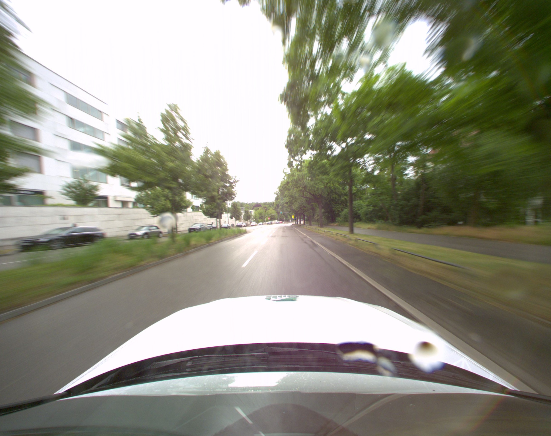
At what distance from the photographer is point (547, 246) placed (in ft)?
22.5

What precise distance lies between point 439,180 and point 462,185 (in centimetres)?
195

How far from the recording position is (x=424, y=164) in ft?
43.6

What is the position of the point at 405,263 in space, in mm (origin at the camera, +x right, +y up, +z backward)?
(3607, -1321, -5906)

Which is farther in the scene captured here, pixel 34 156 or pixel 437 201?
pixel 437 201

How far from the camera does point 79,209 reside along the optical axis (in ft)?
71.9

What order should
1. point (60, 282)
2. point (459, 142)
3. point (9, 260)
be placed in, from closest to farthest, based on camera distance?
point (459, 142) < point (60, 282) < point (9, 260)

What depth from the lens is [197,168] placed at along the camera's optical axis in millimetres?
11017

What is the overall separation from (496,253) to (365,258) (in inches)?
148

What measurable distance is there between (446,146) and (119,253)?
412 inches

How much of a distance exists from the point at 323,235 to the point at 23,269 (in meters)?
16.4

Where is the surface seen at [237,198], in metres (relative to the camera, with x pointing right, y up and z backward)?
(-3.91, 1.71, -19.03)

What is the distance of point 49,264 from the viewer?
600cm

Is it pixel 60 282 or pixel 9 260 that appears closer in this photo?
pixel 60 282

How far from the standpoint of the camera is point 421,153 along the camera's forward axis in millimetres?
4500

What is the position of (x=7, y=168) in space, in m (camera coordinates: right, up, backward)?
(-13.48, 2.36, -10.24)

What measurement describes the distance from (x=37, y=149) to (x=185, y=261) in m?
4.95

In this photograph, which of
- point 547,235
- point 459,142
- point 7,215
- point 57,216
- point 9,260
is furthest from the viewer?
point 57,216

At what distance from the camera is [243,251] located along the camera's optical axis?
9.97m

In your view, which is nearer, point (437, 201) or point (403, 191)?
point (437, 201)

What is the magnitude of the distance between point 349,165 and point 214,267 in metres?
6.96

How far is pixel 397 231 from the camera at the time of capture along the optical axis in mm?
16394

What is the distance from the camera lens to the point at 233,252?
9.85m
